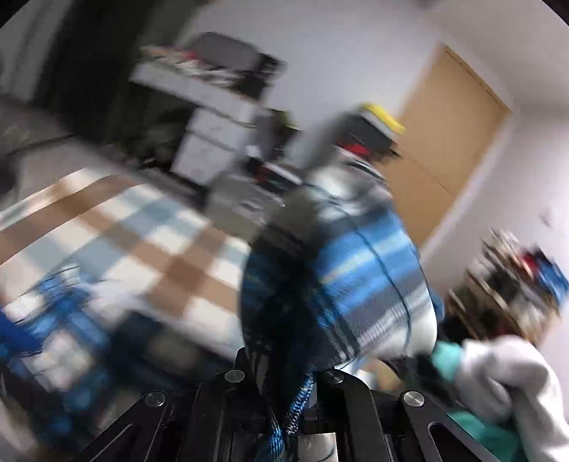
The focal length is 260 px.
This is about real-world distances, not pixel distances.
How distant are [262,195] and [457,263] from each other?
4.914ft

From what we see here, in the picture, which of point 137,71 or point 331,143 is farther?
point 331,143

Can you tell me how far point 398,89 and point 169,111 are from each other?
1660mm

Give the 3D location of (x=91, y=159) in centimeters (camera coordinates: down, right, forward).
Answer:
(-48.5, -121.4, 128.4)

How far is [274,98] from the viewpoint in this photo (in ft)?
5.695

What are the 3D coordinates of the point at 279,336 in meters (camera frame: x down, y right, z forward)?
(0.040, -0.002, 0.093)

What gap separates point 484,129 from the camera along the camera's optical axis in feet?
5.418

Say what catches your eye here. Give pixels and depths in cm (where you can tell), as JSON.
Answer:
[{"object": "blue plaid garment", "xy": [344, 276]}, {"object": "checked bed", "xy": [141, 234], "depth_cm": 40.2}]

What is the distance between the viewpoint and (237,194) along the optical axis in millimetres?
1355

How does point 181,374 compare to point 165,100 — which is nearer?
point 181,374

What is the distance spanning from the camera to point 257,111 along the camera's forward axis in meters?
1.502

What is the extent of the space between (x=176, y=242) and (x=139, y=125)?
1.573 m

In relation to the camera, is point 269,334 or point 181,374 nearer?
point 269,334

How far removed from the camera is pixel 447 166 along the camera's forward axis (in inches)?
71.73

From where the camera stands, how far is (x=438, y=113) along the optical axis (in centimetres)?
167.6

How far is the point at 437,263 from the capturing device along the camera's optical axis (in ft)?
6.094

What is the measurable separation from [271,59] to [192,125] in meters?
0.617

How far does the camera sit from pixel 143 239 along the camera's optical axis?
39.5 cm
